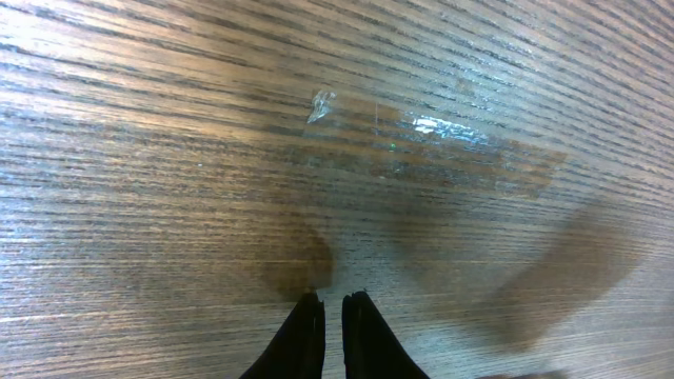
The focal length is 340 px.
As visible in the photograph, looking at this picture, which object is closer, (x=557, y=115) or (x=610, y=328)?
(x=557, y=115)

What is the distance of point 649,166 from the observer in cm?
13.6

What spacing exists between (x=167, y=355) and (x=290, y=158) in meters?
0.064

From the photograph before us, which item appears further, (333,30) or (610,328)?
(610,328)

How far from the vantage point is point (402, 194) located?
0.312 ft

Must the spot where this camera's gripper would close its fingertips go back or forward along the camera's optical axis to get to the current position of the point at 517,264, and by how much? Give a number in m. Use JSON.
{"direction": "forward", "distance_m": 0.038}

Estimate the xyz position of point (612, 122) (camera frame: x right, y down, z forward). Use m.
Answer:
(0.093, -0.023, 0.115)

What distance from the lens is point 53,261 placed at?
0.227 ft

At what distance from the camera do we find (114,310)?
0.260ft

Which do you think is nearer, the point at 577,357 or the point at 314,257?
the point at 314,257

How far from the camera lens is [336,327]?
4.37 inches

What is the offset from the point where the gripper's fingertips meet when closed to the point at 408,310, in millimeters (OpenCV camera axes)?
(26, 9, 26)

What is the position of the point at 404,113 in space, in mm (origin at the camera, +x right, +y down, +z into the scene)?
(16, -19, 84)

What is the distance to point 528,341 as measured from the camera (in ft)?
0.557

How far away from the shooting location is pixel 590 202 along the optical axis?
0.433 ft

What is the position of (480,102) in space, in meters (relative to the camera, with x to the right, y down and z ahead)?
(0.038, -0.023, 0.091)

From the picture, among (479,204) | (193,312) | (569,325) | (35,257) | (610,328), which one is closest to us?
(35,257)

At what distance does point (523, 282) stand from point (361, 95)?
4.47 inches

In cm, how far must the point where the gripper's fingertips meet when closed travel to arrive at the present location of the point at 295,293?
1.2

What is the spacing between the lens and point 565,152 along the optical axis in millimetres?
113

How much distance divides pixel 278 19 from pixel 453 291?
0.107 metres

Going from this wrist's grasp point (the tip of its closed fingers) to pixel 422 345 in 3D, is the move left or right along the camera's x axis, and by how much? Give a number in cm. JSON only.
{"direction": "right", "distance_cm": 3.5}

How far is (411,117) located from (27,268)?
8.9 centimetres

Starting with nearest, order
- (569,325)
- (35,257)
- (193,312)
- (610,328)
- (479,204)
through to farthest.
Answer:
(35,257) → (193,312) → (479,204) → (569,325) → (610,328)

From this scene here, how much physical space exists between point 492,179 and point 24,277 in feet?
0.391

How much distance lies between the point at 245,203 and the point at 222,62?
0.031 meters

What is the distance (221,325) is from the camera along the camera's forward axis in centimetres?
9.3
